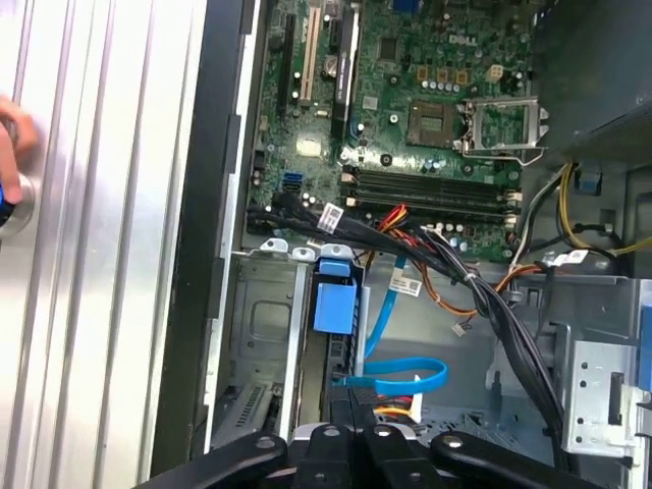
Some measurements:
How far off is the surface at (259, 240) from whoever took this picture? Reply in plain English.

From the viewpoint of this photo, the surface at (259, 240) is 14.7 inches away.

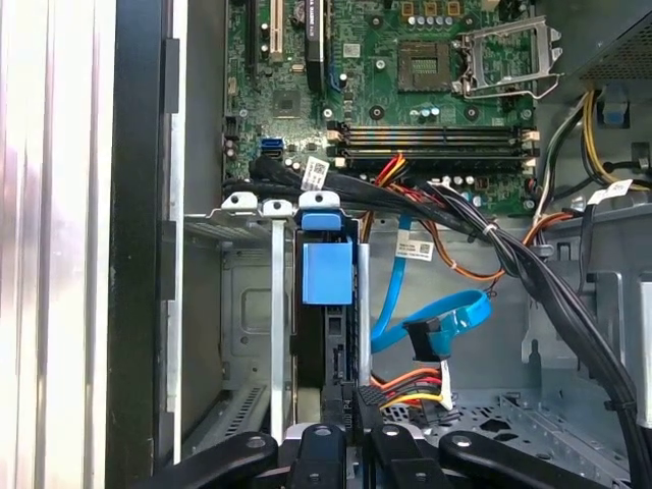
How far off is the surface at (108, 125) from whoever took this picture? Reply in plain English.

From the viewpoint of this photo, the surface at (108, 125) is 13.3 inches away.

